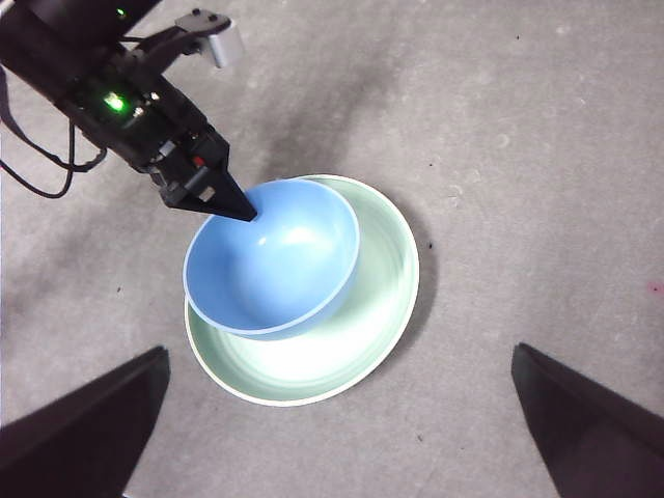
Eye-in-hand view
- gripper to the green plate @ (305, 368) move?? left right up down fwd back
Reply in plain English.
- 0.028 m to the left, 0.150 m down and 0.205 m forward.
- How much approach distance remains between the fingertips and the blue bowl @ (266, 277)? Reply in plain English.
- That'd be 0.258 m.
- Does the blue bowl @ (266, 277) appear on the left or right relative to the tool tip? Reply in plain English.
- I'd say left.
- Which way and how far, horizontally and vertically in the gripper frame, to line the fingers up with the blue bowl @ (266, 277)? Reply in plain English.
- Move the gripper 0.064 m to the left and 0.096 m down.
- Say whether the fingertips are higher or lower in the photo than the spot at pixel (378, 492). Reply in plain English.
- The fingertips are higher in the photo.
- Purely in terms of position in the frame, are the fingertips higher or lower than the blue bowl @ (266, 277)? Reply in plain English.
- In the frame, the fingertips appear lower than the blue bowl @ (266, 277).
